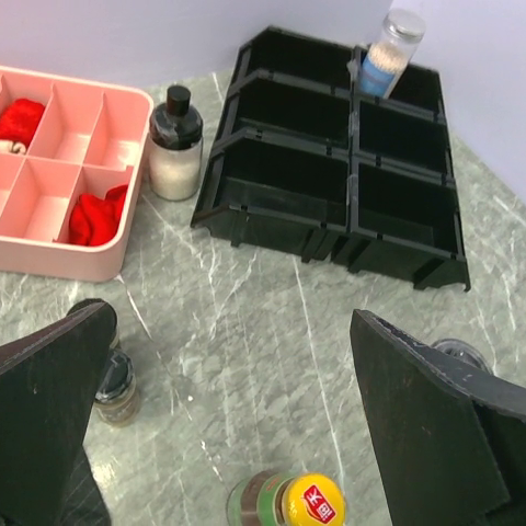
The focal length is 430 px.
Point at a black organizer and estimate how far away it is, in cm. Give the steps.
Position in the image: (326, 170)
Opposite edges: (218, 127), (455, 185)
Size in the image = √((455 - 218)² + (185 - 127)²) = 244 px
True size ≈ 31.6 cm
Depth = focal length · true size / size in the image = 430 · 31.6 / 244 = 55.7 cm
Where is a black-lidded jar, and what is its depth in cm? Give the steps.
Position in the image: (174, 121)
Opposite edges: (150, 142), (202, 142)
Size in the image = 202 - 150 = 52 px
True size ≈ 5.7 cm
Depth = focal length · true size / size in the image = 430 · 5.7 / 52 = 47.1 cm
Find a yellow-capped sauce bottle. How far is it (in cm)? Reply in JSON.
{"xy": [276, 498], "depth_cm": 24.9}
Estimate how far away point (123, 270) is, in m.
0.49
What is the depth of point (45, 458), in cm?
10.2
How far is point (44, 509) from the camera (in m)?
0.10
